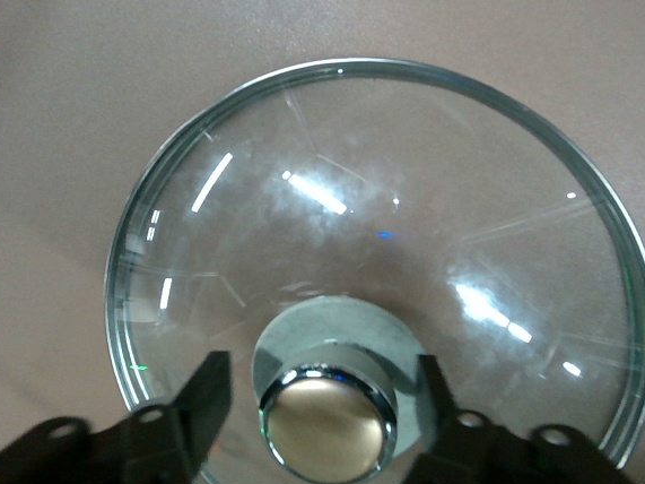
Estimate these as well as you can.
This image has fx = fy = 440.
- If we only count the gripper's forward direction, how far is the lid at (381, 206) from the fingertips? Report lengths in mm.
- 27 millimetres
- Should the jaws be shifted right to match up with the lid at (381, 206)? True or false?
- true
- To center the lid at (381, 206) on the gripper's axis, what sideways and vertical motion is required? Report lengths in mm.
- right 23 millimetres / up 67 millimetres
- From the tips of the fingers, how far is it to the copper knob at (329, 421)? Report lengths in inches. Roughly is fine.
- 1 inch
